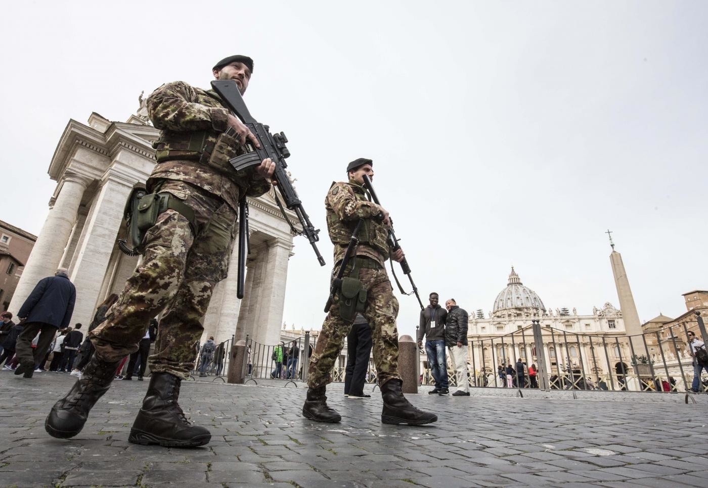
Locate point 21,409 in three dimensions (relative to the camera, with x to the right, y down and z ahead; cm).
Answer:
(-296, 148, 337)

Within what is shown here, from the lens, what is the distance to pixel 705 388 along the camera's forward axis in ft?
39.3

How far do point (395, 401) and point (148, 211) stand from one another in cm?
260

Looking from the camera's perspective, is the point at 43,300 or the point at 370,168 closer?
the point at 370,168

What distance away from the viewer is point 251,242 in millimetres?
26188

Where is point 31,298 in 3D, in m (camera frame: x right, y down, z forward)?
(-6.59, 1.12, 7.72)

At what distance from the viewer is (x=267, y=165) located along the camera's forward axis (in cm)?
286

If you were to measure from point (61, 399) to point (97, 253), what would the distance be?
17792 millimetres

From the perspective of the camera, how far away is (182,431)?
2.15 m

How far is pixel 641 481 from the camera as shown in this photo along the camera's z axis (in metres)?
1.74

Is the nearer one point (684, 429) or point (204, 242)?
point (204, 242)

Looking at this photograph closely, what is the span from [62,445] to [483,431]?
2.94 meters

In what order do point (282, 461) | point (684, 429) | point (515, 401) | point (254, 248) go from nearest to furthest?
point (282, 461) → point (684, 429) → point (515, 401) → point (254, 248)

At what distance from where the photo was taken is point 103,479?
4.80ft

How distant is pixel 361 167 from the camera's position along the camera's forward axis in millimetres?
4789

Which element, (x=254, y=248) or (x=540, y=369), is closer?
(x=540, y=369)

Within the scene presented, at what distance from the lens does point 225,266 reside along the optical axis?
3027mm

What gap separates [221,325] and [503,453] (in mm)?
20887

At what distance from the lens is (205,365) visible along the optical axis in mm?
15812

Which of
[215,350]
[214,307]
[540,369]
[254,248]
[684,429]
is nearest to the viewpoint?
[684,429]

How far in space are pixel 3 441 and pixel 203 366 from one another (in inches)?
585

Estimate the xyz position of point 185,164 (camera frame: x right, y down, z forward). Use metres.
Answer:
(-1.22, -0.57, 2.74)

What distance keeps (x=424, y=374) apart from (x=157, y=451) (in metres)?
22.6
